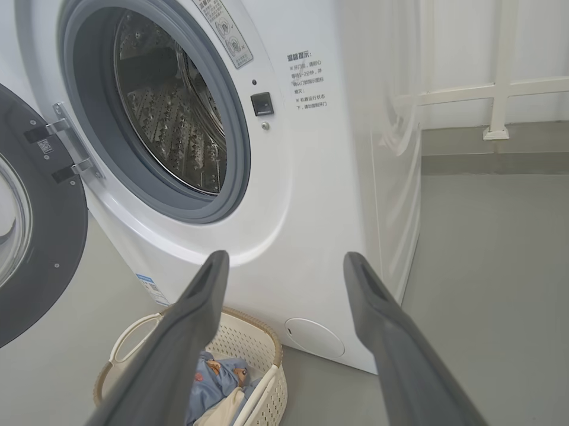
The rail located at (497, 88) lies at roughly 94.0 centimetres from the camera.
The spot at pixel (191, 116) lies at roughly 75.1 centimetres from the camera.
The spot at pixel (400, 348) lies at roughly 6.9 centimetres from the camera.
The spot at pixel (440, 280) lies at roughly 63.3 centimetres from the camera.
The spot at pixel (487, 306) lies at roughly 55.2 centimetres from the camera.
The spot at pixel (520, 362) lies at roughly 44.8 centimetres from the camera.
